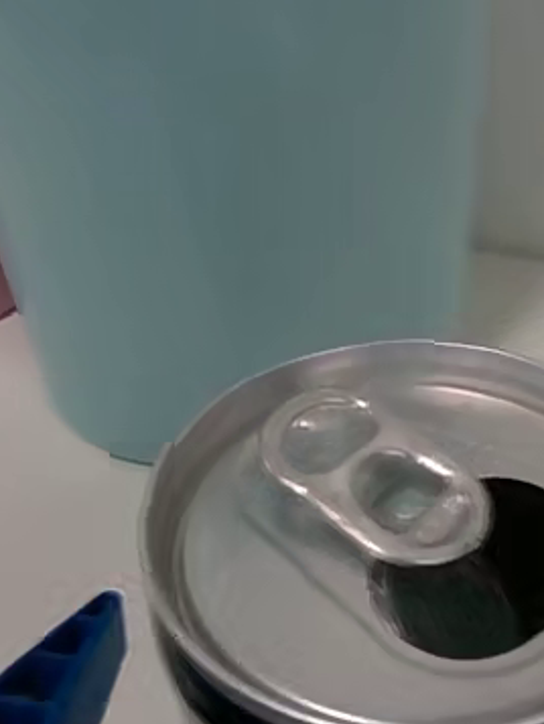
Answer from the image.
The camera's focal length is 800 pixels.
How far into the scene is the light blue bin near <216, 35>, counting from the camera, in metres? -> About 0.159 metres from the camera.
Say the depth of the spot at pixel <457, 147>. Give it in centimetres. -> I'd estimate 20.4 centimetres.
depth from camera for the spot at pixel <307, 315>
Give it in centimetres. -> About 19.7 centimetres.
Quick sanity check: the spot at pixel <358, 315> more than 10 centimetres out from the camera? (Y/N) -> Y.
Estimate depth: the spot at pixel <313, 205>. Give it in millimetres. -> It's roughly 182 millimetres from the lens.
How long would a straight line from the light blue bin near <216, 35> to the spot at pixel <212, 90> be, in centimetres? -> I get 1.1 centimetres.
